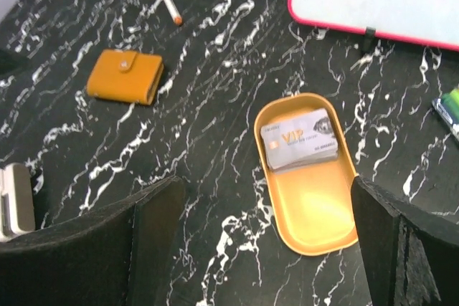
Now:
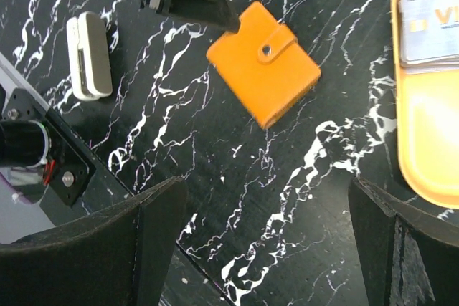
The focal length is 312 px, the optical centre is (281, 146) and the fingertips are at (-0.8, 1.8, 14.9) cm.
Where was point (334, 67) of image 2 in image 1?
[228, 178]
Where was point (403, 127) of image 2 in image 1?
[278, 210]
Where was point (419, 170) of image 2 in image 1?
[298, 237]
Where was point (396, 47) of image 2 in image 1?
[263, 160]
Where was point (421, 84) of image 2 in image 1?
[284, 179]
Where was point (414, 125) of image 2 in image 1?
[286, 206]
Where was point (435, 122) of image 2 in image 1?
[299, 203]
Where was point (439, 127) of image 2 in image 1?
[302, 206]
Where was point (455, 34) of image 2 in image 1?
[295, 147]
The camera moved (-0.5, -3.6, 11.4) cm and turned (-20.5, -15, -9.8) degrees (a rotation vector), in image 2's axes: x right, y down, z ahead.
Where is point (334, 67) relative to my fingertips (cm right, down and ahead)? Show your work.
Match in image 1: (228, 178)
Lens distortion: small
Corrected for the turn = (228, 178) rotated by (20.5, 15, 9.8) degrees = (315, 62)
Disparity in x = 315 − 334 = -19 px
Pixels from centre = 315 − 281 = 34 px
Depth = (focal length × move right − pixels from centre × move ahead) / disparity = (312 × (-0.5) − 34 × 11.4) / (-19) = (-156 − 387.6) / (-19) = -543.6 / (-19) = 28.6 cm
Right of the camera = (x − centre x) × depth / focal length = (334 − 281) × 28.6 / 312 = 4.9 cm
Down from the camera = (y − centre y) × depth / focal length = (67 − 146) × 28.6 / 312 = -7.2 cm
From the fingertips = (right, down, depth) − fingertips = (4.9, -7.2, 28.6) − (-0.8, 1.8, 14.9) = (5.7, -9.0, 13.7) cm
Is that point where the fingertips would close? no
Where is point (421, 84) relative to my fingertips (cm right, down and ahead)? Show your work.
Match in image 1: (284, 179)
Lens distortion: small
Corrected for the turn = (284, 179) rotated by (20.5, 15, 9.8) degrees = (373, 72)
Disparity in x = 373 − 421 = -48 px
Pixels from centre = 373 − 281 = 92 px
Depth = (focal length × move right − pixels from centre × move ahead) / disparity = (312 × (-0.5) − 92 × 11.4) / (-48) = (-156 − 1048.8) / (-48) = -1204.8 / (-48) = 25.1 cm
Right of the camera = (x − centre x) × depth / focal length = (421 − 281) × 25.1 / 312 = 11.3 cm
Down from the camera = (y − centre y) × depth / focal length = (84 − 146) × 25.1 / 312 = -5.0 cm
From the fingertips = (right, down, depth) − fingertips = (11.3, -5.0, 25.1) − (-0.8, 1.8, 14.9) = (12.1, -6.8, 10.2) cm
Is that point where the fingertips would close? no
